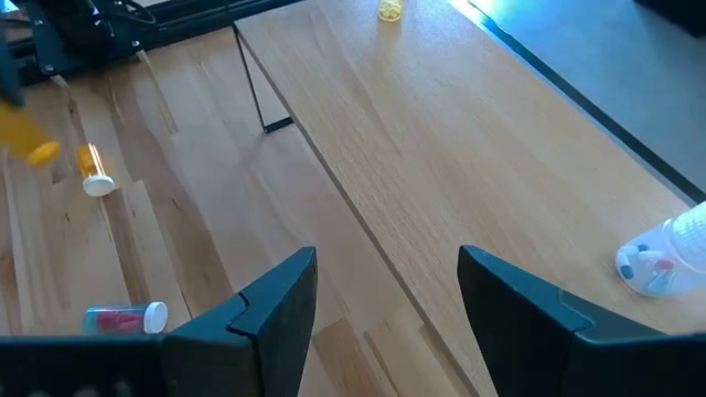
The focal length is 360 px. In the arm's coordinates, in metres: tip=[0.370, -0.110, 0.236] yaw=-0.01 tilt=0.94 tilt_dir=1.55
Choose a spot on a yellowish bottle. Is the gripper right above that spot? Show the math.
Yellowish bottle: at (99, 185)
Where the gripper would land: (367, 370)
Error right in the picture ≈ -0.287 m
Error up in the picture ≈ 0.174 m
Picture right, in the arm's axes = (cos(yaw), sin(yaw)) = (cos(-0.01), sin(-0.01)) = (1.000, -0.010)
Picture up, in the arm's axes = (-sin(yaw), cos(yaw)) = (0.010, 1.000)
Move = error right × picture right + error up × picture up = -0.287 × (1.000, -0.010) + 0.174 × (0.010, 1.000) = (-0.285, 0.177) m
Goal = tip + move = (0.370, -0.110) + (-0.285, 0.177) = (0.085, 0.067) m
Distance to move = √((-0.285)² + 0.177²) = 0.335 m
Lined up (within 0.02 m)? 0.335 ≥ 0.02, so no
